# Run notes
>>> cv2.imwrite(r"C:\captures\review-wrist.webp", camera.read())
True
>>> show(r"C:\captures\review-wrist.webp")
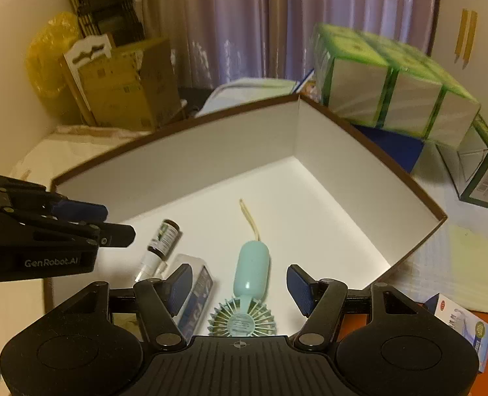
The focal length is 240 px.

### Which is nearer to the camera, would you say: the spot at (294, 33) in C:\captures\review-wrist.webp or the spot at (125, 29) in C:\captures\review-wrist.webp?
the spot at (294, 33) in C:\captures\review-wrist.webp

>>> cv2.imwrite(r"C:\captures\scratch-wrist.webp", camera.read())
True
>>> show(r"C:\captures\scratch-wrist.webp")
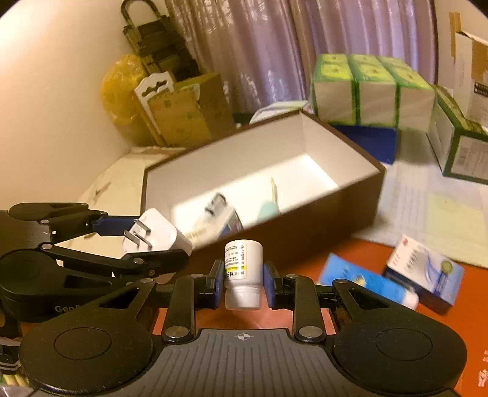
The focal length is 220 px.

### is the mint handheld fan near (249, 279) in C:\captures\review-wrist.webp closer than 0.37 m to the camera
yes

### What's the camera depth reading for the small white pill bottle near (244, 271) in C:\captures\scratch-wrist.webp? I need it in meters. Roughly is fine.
0.12 m

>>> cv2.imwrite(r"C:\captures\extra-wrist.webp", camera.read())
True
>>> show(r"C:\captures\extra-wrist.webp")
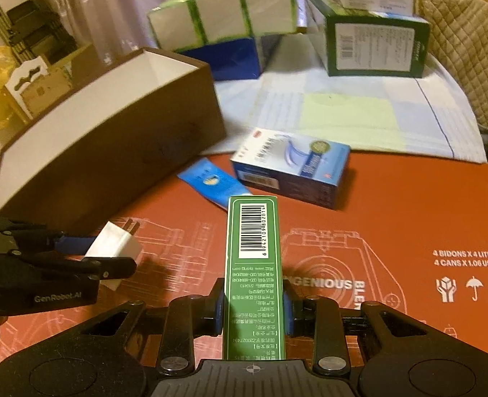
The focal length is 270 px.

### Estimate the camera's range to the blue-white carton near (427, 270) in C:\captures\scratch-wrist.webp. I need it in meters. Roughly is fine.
0.22 m

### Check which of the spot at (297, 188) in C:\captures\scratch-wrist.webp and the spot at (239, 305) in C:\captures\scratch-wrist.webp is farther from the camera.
the spot at (297, 188) in C:\captures\scratch-wrist.webp

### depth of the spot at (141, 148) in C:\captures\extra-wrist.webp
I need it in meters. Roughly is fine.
0.31 m

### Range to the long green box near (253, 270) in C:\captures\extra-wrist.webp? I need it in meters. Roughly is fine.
0.12 m

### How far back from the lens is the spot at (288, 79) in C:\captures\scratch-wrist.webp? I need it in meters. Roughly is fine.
1.41 m

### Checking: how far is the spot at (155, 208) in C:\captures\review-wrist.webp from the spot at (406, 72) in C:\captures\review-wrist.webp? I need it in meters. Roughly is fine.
0.38 m

